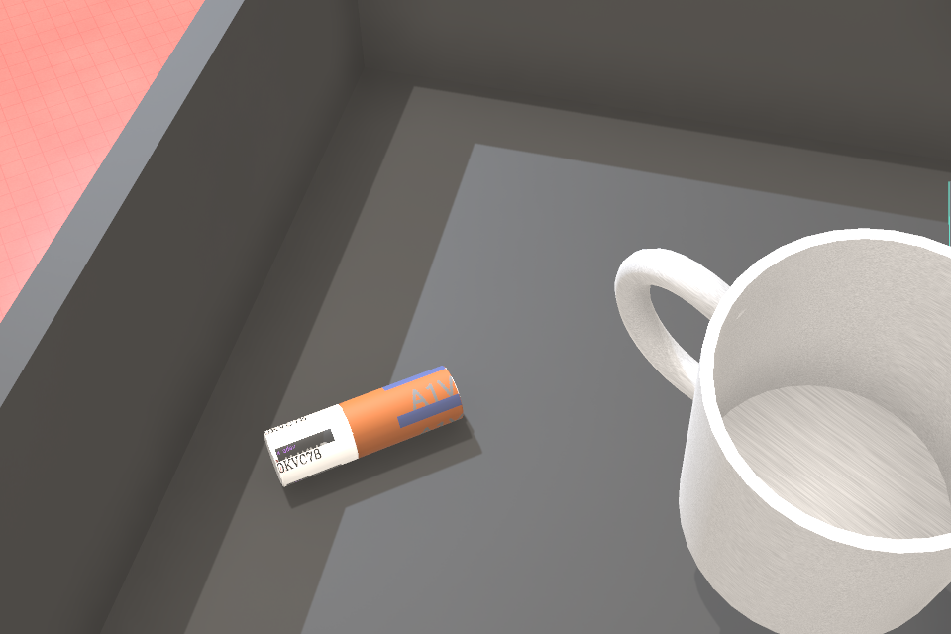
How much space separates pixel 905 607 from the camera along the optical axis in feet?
0.95

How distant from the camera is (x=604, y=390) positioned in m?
0.43

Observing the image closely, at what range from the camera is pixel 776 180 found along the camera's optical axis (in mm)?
502

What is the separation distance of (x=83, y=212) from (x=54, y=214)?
0.18 meters

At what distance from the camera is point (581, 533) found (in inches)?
15.64

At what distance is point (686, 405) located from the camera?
430 mm

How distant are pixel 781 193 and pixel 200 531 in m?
0.28

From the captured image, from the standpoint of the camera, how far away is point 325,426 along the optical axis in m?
0.40

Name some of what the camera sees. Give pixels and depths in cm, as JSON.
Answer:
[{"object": "mug", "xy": [813, 425], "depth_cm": 34.6}]

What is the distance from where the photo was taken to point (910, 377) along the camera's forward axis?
1.059 feet

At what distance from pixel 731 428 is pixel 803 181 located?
19.2 cm

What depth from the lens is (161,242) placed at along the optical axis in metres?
0.37

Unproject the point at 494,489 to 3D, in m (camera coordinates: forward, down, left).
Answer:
(0.408, 0.062, -0.007)

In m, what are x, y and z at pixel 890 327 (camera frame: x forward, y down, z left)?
(0.309, 0.003, -0.113)

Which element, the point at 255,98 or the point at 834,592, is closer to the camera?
the point at 834,592

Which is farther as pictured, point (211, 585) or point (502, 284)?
point (502, 284)

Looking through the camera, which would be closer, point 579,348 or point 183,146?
point 183,146

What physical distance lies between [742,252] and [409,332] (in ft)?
0.47
